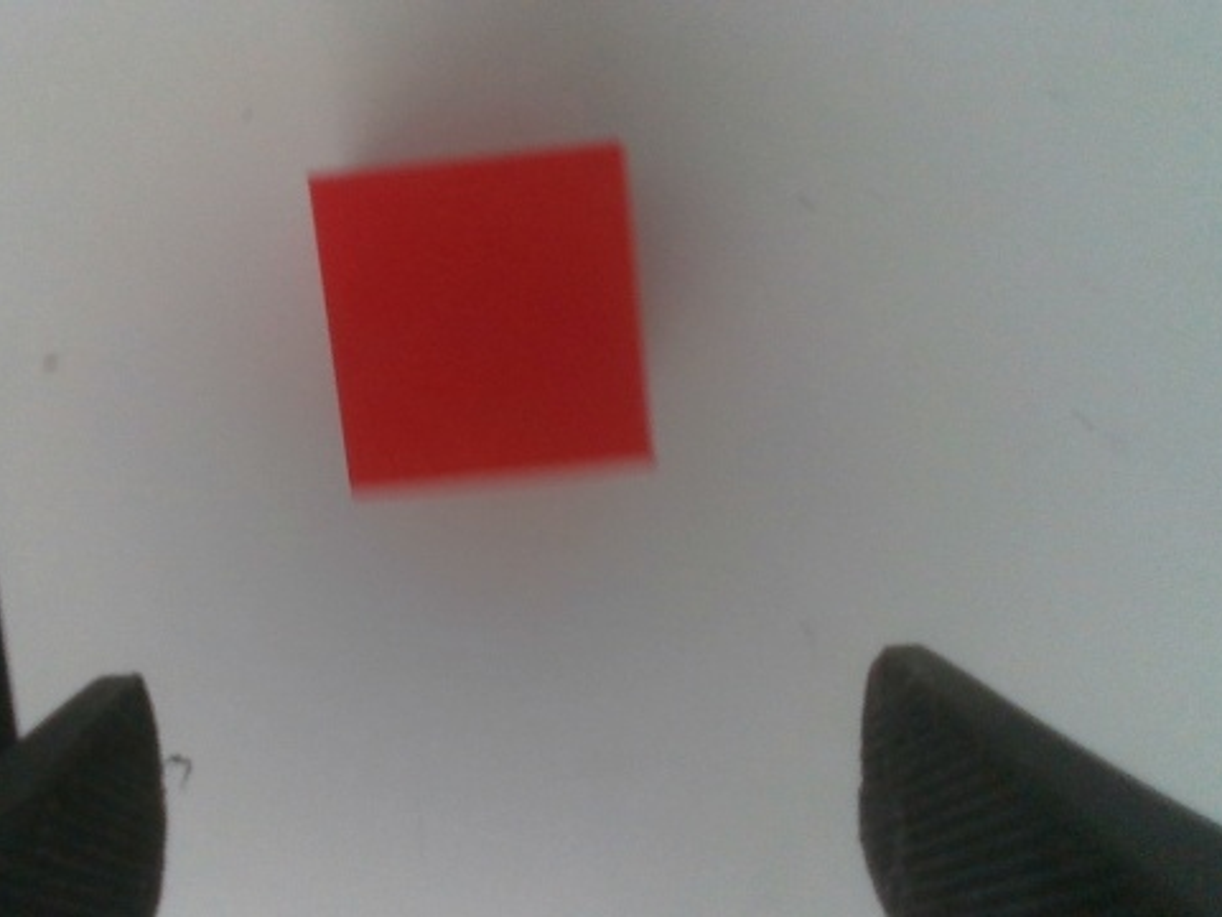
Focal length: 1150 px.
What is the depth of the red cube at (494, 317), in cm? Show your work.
Real span ≈ 4.6 cm
Opposite edges: (331, 335), (635, 302)
Span in pixels = √((635 - 331)² + (335 - 302)²) = 306 px
Depth = focal length × real span / span in pixels = 1150 × 4.6 / 306 = 17.3 cm
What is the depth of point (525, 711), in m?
0.236
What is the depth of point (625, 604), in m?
0.233
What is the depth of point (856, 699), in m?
0.236
